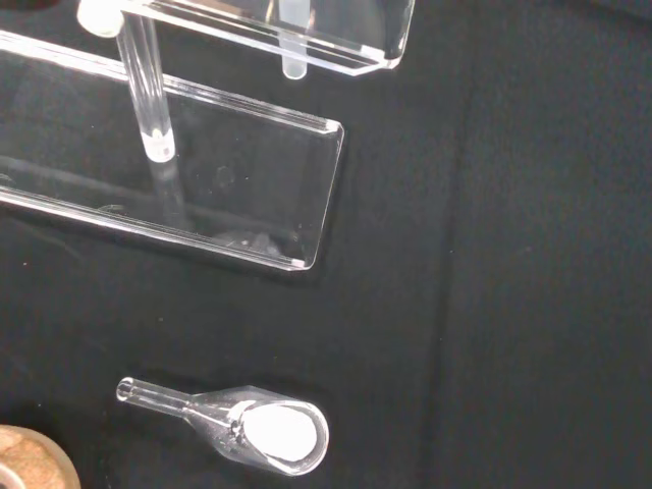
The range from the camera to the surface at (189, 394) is 31.6 cm.
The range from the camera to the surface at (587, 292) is 37.7 cm.
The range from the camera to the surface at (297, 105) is 38.5 cm.
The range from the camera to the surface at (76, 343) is 31.9 cm.
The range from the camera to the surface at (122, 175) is 35.1 cm.
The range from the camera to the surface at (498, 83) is 41.6 cm.
